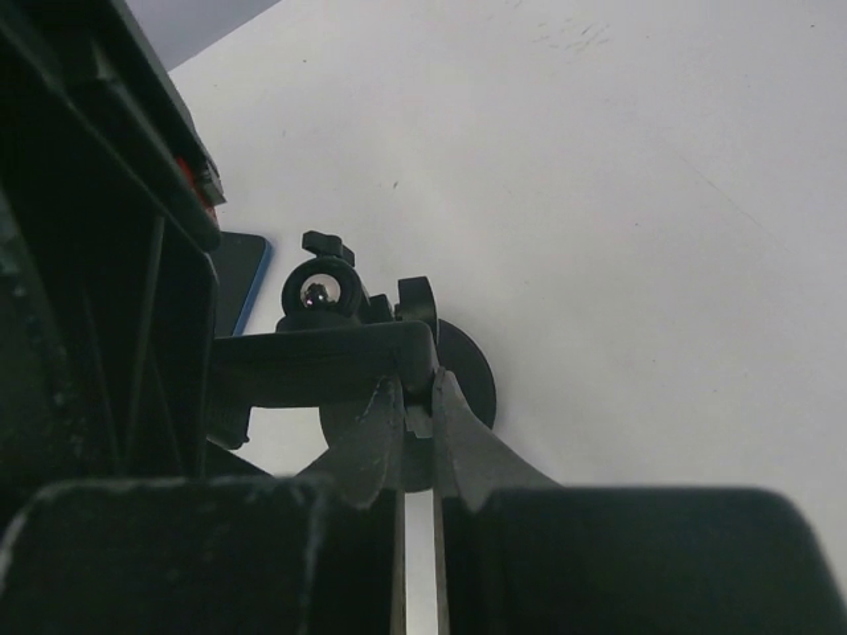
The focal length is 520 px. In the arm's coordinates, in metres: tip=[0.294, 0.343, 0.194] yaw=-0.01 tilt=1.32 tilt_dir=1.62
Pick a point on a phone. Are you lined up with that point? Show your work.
Phone: at (242, 257)
Where the gripper would land if lowered straight down: (420, 385)
Offset right in the image ≈ -0.184 m
Offset up in the image ≈ 0.171 m
Image right, in the arm's axes = (cos(yaw), sin(yaw)) = (cos(-0.01), sin(-0.01)) = (1.000, -0.010)
Image up, in the arm's axes = (-sin(yaw), cos(yaw)) = (0.010, 1.000)
Move = offset right × image right + offset up × image up = -0.184 × (1.000, -0.010) + 0.171 × (0.010, 1.000) = (-0.182, 0.173) m
New position = tip + move = (0.294, 0.343) + (-0.182, 0.173) = (0.112, 0.516) m
Length of the move = √((-0.182)² + 0.173²) = 0.251 m
Lined up (within 0.02 m)? 0.251 ≥ 0.02, so no
